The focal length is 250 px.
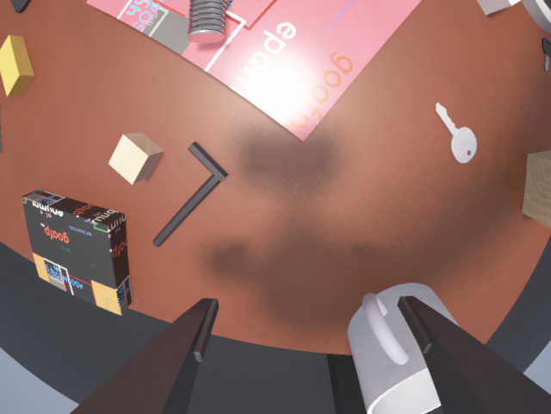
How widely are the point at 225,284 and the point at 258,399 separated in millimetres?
2115

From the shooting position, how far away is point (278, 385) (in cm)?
156.4

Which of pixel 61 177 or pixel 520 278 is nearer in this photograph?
pixel 61 177

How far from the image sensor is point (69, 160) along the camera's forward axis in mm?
154

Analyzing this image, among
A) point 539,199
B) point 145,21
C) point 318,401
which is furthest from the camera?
point 318,401

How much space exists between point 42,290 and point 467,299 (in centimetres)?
250.3

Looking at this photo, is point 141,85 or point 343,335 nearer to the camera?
point 141,85

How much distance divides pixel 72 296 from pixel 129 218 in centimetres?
193.4

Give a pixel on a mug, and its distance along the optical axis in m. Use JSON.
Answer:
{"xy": [379, 364], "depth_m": 0.135}

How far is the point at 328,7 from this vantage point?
110 millimetres

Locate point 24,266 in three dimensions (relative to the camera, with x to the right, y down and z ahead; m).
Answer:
(-2.086, 0.497, 1.315)

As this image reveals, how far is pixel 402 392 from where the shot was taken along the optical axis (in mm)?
162

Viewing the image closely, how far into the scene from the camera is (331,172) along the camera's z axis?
15.5 cm

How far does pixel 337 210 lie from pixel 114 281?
174 millimetres

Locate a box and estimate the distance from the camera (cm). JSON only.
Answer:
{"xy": [80, 248], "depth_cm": 15.3}

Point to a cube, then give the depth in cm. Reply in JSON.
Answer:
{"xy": [135, 157], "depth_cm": 13.2}

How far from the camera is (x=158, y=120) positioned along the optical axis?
145mm

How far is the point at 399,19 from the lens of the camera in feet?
0.358

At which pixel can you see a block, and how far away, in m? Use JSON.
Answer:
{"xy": [26, 72], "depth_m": 0.117}

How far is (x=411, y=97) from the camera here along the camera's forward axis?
0.448 feet

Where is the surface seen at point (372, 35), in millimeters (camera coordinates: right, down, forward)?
(55, -98, 114)

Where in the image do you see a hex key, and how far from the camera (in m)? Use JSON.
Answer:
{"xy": [196, 196], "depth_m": 0.155}
